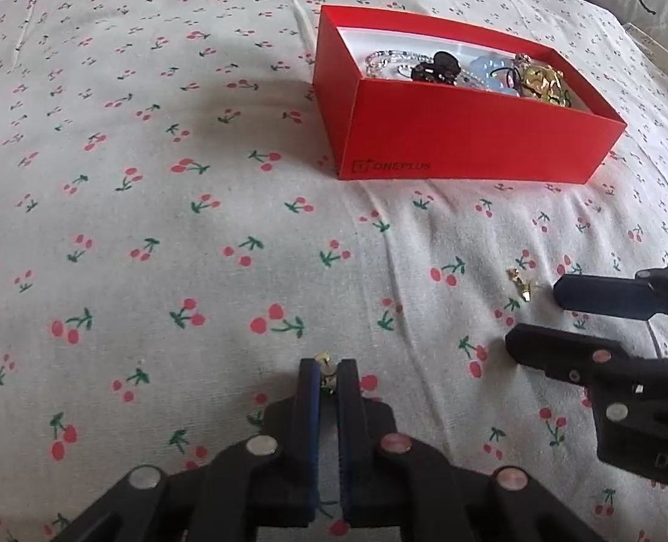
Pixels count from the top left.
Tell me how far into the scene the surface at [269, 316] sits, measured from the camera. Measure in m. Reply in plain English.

From the viewpoint of this photo, the surface at [269, 316] is 0.133 m away.

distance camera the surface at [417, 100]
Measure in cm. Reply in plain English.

Measured from the camera, the surface at [417, 100] is 14.4 cm away.

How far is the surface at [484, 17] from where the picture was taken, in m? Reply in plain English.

The camera sees the surface at [484, 17] at a depth of 0.343 m.

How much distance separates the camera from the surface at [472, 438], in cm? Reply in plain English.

The z-distance from the camera to the surface at [472, 438] is 11.7 cm.

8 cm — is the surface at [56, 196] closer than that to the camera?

Nope.

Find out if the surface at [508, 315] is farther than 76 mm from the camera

Yep.

